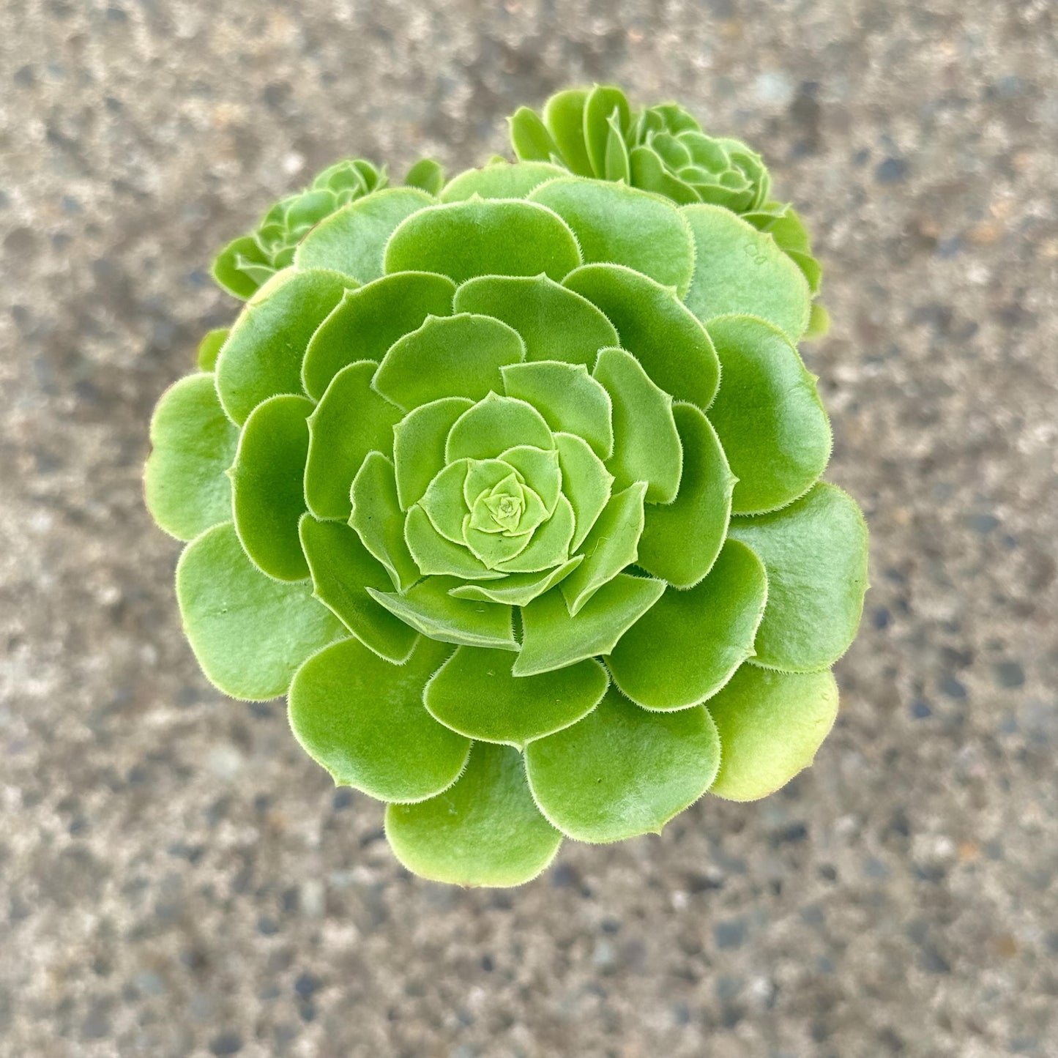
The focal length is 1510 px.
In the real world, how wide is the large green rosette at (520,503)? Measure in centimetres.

14.8cm

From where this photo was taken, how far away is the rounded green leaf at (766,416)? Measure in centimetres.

31.7cm

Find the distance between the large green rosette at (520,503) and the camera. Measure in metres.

0.318m

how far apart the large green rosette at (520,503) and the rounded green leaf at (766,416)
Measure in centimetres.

5.5cm

